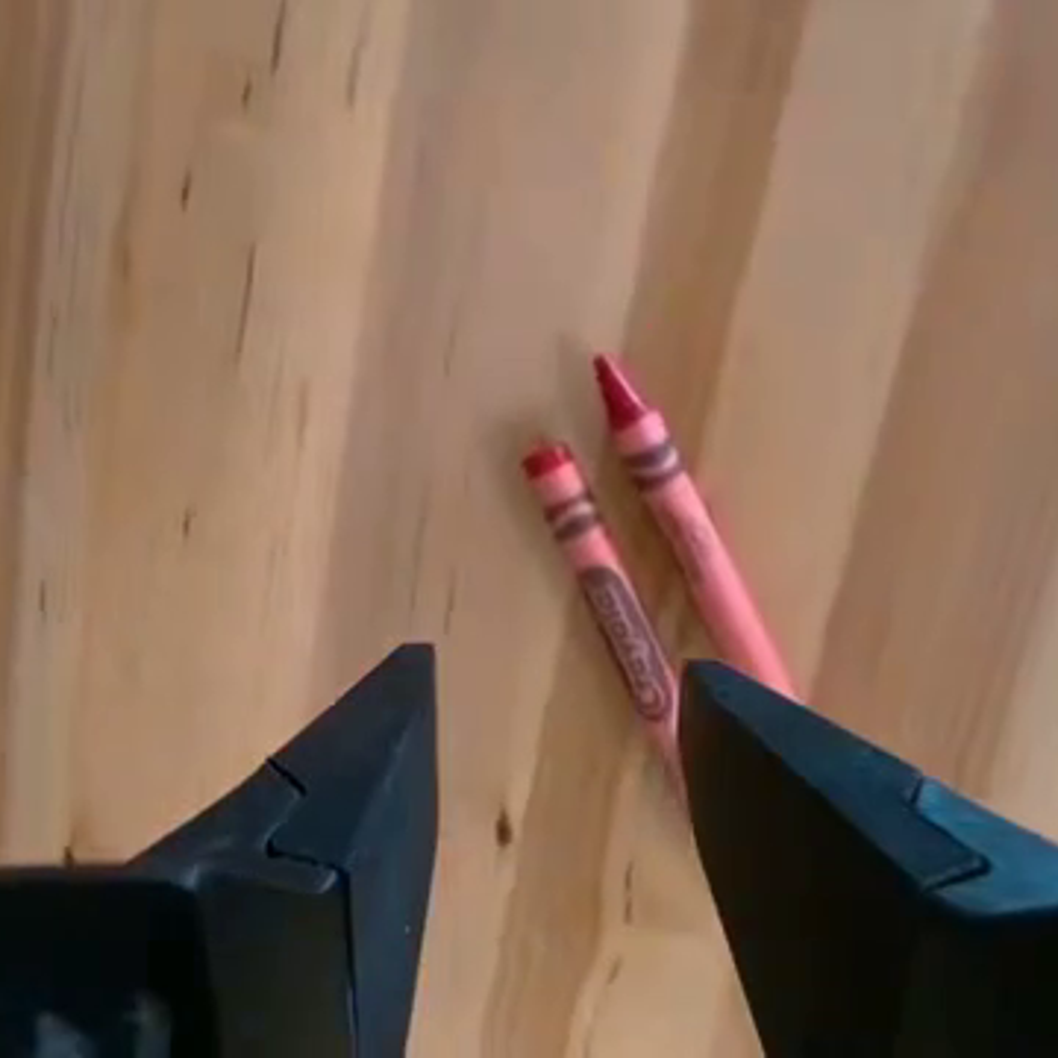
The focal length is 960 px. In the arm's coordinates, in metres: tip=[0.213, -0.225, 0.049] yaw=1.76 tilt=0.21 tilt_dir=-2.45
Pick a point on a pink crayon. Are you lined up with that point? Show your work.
Pink crayon: pixel (642, 439)
Going straight down, the gripper lands at: (592, 580)
Error right in the image ~ 0.008 m
Error up in the image ~ 0.024 m
Image right, in the arm's axes = (cos(yaw), sin(yaw)) = (cos(1.76), sin(1.76)) = (-0.188, 0.982)
Image up, in the arm's axes = (-sin(yaw), cos(yaw)) = (-0.982, -0.188)
Move = error right * image right + error up * image up = 0.008 * (-0.188, 0.982) + 0.024 * (-0.982, -0.188) = (-0.025, 0.003) m
Goal = tip + move = (0.213, -0.225) + (-0.025, 0.003) = (0.188, -0.222) m
Distance to move = sqrt((-0.025)**2 + 0.003**2) = 0.025 m
Lined up (within 0.02 m)? 0.025 >= 0.02, so no
